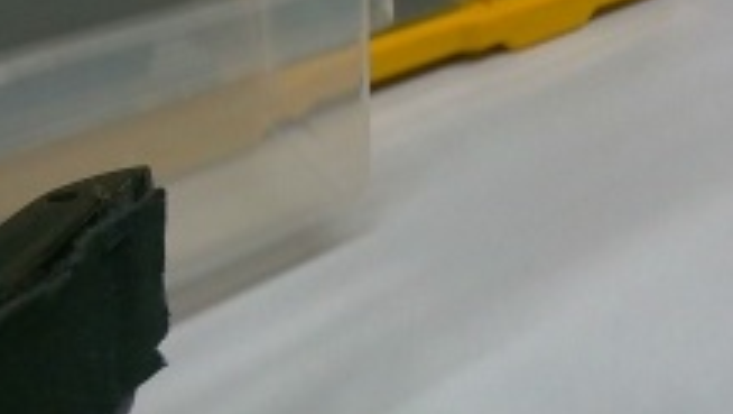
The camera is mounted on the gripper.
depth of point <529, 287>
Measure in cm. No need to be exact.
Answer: Around 23 cm.
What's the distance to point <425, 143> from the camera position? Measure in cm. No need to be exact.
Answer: Estimated at 30 cm.
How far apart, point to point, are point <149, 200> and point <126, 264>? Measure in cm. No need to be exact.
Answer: Somewhere around 1 cm.
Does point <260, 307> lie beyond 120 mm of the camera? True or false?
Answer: true
